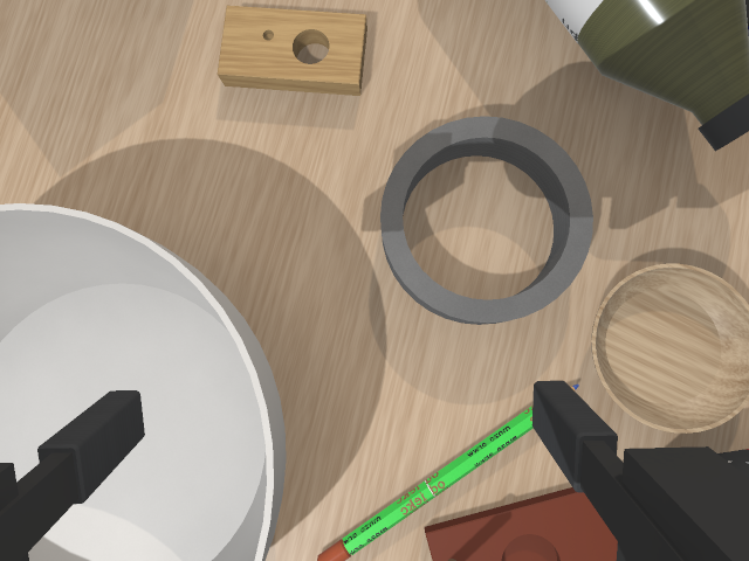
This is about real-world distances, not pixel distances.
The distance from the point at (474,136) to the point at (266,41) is 11.7 cm.
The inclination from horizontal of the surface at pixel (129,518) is 0°.
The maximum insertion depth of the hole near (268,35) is 0.3 cm.
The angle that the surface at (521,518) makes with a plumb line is 90°.
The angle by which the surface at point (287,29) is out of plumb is 90°.
